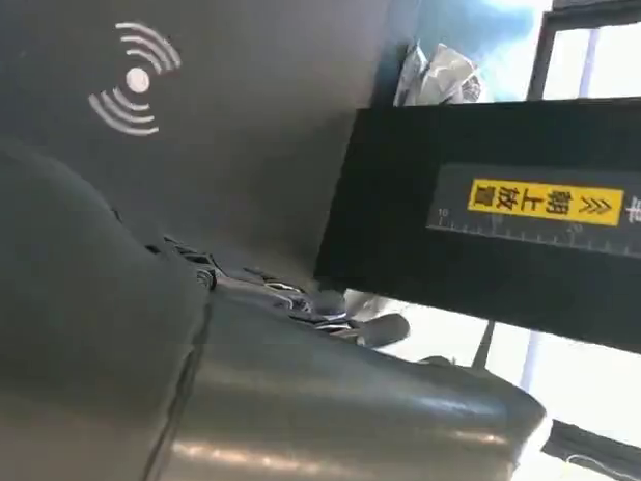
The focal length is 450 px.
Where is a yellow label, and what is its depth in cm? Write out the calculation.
Pixel: (584, 205)
Edge pixels: (470, 193), (622, 208)
Apparent span = sqrt((622 - 470)^2 + (208 - 193)^2) = 153 px
Actual span ≈ 9.4 cm
Depth = focal length * actual span / apparent span = 450 * 9.4 / 153 = 27.6 cm
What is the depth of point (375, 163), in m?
0.364
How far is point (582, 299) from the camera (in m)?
0.243
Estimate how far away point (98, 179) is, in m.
0.224
